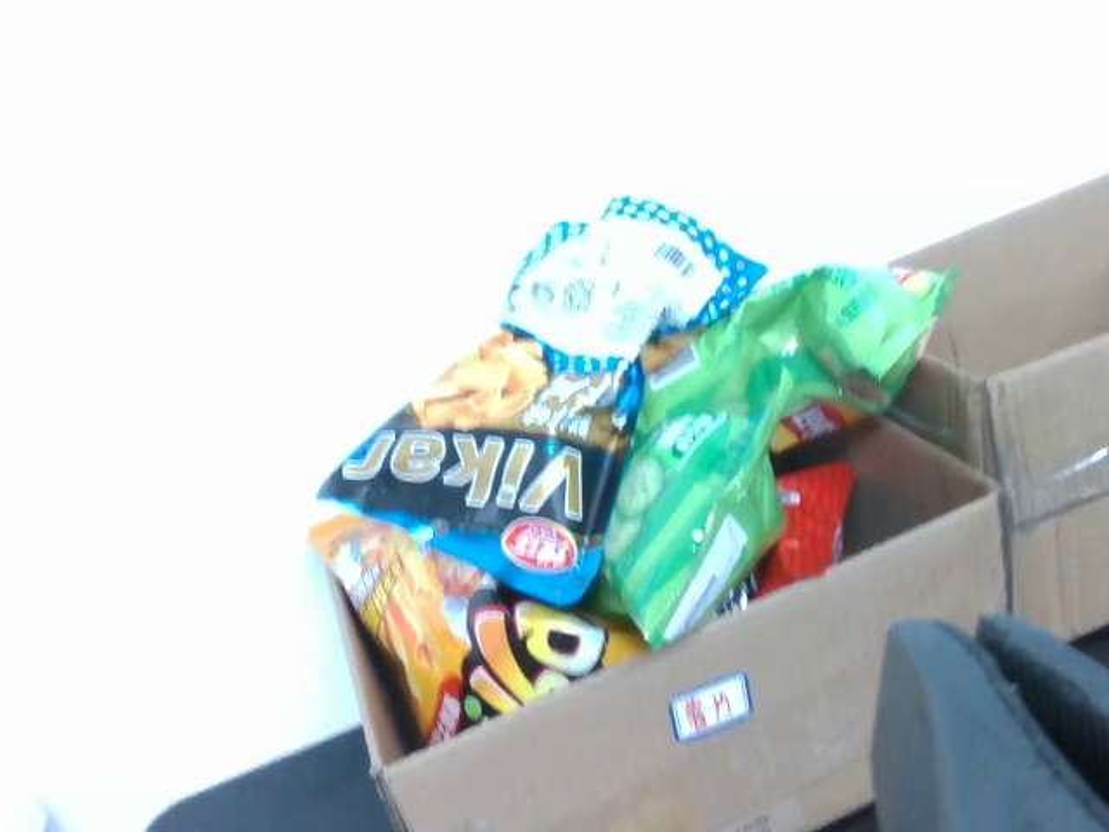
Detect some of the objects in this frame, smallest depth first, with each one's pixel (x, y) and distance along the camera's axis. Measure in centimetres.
- green snack bag: [697, 503], 44.2 cm
- blue black snack bag: [508, 463], 48.6 cm
- orange snack bag: [465, 650], 48.6 cm
- cardboard box: [761, 718], 48.8 cm
- green snack bag: [843, 335], 49.4 cm
- cardboard box: [1012, 380], 51.0 cm
- red snack bag: [815, 500], 56.4 cm

